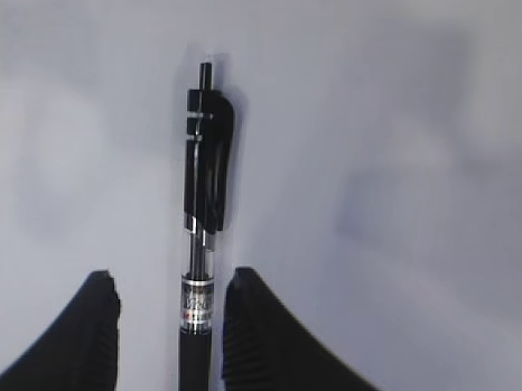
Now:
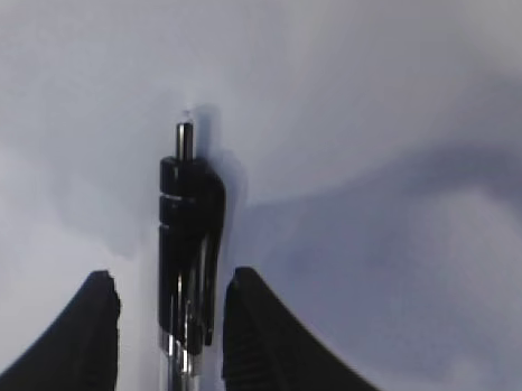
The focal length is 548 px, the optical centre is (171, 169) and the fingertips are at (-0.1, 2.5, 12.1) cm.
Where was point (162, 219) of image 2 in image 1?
[189, 132]
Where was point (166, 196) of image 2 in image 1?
[192, 115]
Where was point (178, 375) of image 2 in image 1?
[199, 248]
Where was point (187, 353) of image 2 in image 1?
[206, 232]
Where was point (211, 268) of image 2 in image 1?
[223, 169]
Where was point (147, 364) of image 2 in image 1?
[175, 246]
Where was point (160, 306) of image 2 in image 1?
[186, 197]
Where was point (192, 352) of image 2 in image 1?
[209, 231]
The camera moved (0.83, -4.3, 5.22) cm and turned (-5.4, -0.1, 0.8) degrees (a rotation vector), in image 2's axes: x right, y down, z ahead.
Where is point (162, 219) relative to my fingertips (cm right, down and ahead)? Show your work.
In image 1: (189, 132)
Lens distortion: small
Corrected for the turn = (189, 132) rotated by (5.4, 0.1, -0.8) degrees = (189, 79)
Shift in y = 79 - 219 = -140 px
Pixels from centre = 79 - 169 = -90 px
Depth = (focal length · move down - pixels from centre · move ahead) / shift = (548 · (-4.3) - (-90) · 5.22) / (-140) = (-2356.4 - (-469.8)) / (-140) = -1886.6 / (-140) = 13.5 cm
Right of the camera = (x - centre x) · depth / focal length = (162 - 171) · 13.5 / 548 = -0.2 cm
Down from the camera = (y - centre y) · depth / focal length = (219 - 169) · 13.5 / 548 = 1.2 cm
Offset = (right, down, depth) - fingertips = (-0.2, 1.2, 13.5) - (-0.1, 2.5, 12.1) = (-0.1, -1.3, 1.4) cm
Between the fingers? no
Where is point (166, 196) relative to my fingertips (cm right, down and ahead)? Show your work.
In image 1: (192, 115)
Lens distortion: small
Corrected for the turn = (192, 115) rotated by (5.4, 0.1, -0.8) degrees = (192, 62)
Shift in y = 62 - 196 = -134 px
Pixels from centre = 62 - 169 = -107 px
Depth = (focal length · move down - pixels from centre · move ahead) / shift = (548 · (-4.3) - (-107) · 5.22) / (-134) = (-2356.4 - (-558.54)) / (-134) = -1797.86 / (-134) = 13.4 cm
Right of the camera = (x - centre x) · depth / focal length = (166 - 171) · 13.4 / 548 = -0.1 cm
Down from the camera = (y - centre y) · depth / focal length = (196 - 169) · 13.4 / 548 = 0.7 cm
Offset = (right, down, depth) - fingertips = (-0.1, 0.7, 13.4) - (-0.1, 2.5, 12.1) = (0.0, -1.8, 1.3) cm
Between the fingers? no
